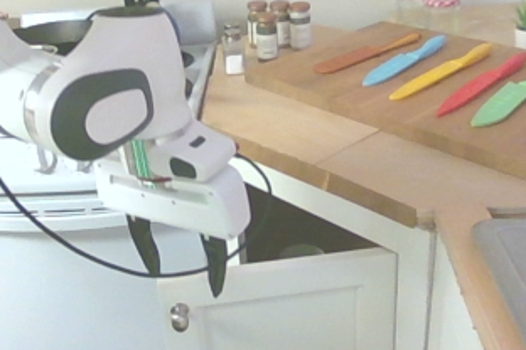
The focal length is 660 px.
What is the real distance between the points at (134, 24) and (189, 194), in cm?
20.1
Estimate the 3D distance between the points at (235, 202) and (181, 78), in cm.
14.5
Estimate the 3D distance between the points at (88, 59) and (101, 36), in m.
0.03
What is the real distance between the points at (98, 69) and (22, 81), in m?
0.08
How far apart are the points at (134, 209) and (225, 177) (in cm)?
14.7
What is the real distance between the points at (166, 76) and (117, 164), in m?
0.15
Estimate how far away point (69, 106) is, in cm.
60.0
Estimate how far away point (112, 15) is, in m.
0.65
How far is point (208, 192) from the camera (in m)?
0.70
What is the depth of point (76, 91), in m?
0.60
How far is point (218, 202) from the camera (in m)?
0.70
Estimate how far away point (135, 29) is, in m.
0.65
